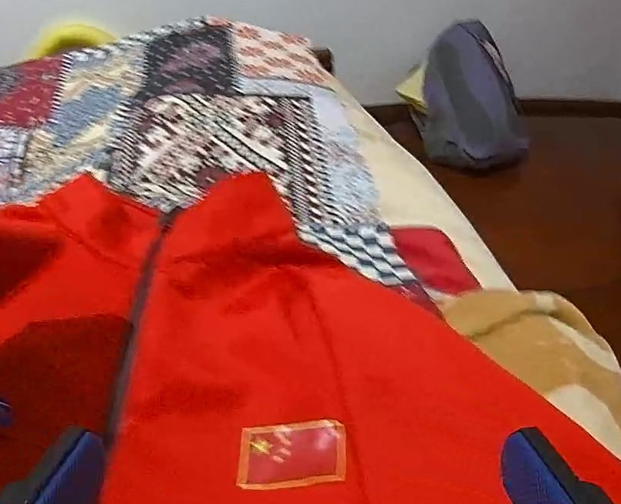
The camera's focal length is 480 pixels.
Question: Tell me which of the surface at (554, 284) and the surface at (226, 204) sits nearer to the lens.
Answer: The surface at (226, 204).

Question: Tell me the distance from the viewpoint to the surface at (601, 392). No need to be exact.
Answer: 26 cm.

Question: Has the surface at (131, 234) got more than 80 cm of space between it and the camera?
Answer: No.

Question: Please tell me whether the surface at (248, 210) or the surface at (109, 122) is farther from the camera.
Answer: The surface at (109, 122).

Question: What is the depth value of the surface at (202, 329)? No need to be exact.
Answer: 31 cm.

